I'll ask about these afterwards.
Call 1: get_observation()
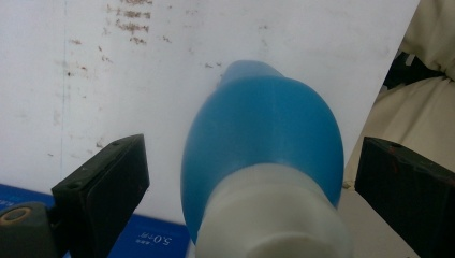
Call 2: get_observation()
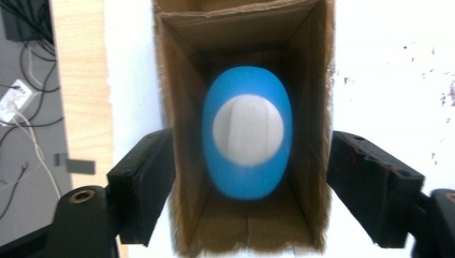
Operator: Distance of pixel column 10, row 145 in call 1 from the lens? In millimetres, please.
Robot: 250 millimeters.
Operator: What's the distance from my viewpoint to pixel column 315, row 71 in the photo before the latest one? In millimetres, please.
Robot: 215 millimeters.
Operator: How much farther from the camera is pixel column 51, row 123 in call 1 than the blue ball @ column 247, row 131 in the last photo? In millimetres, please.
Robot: 119 millimeters.
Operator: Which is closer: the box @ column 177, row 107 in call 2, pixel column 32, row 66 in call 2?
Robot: The box @ column 177, row 107 in call 2.
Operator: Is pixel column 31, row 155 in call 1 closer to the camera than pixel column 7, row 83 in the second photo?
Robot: Yes.
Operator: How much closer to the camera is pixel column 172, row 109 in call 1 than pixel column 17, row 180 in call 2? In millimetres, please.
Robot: 960 millimeters.
